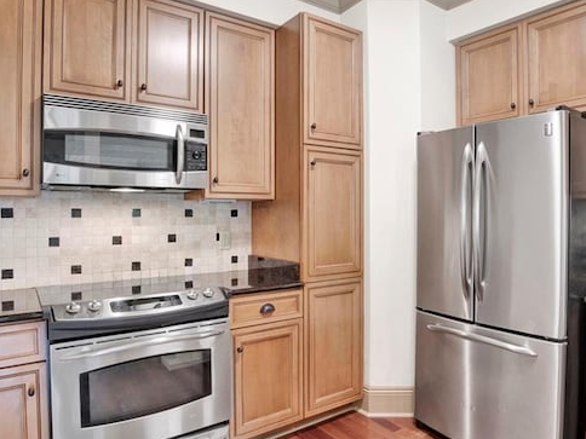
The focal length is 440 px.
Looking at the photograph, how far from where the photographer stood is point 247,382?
2357mm

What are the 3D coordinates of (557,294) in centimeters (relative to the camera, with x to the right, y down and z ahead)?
(120, 34, 193)

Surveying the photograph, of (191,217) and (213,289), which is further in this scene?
(191,217)

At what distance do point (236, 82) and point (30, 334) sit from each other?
65.9 inches

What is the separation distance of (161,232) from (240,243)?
1.78ft

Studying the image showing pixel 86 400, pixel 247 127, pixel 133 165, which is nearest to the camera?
pixel 86 400

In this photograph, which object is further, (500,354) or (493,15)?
(493,15)

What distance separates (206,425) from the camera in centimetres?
219

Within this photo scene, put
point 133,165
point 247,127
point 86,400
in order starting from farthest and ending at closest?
point 247,127 → point 133,165 → point 86,400

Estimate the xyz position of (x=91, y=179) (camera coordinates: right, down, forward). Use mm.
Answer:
(-964, -192, 2150)

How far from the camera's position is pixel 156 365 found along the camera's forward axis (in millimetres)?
2067

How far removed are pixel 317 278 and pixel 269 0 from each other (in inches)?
69.0

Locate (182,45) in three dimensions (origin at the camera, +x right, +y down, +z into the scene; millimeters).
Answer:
(-612, -968, 2454)

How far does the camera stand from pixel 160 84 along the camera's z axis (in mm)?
2392

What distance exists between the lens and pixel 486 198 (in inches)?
86.1

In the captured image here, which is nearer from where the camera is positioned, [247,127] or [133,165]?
[133,165]

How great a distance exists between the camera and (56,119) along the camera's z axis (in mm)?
2064

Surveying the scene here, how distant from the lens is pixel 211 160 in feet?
8.29

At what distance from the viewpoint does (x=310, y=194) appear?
2.58m

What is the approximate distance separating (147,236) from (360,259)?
1.32m

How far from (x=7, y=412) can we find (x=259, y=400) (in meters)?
1.15

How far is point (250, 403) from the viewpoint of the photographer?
2369mm

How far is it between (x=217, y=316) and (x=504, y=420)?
4.96ft
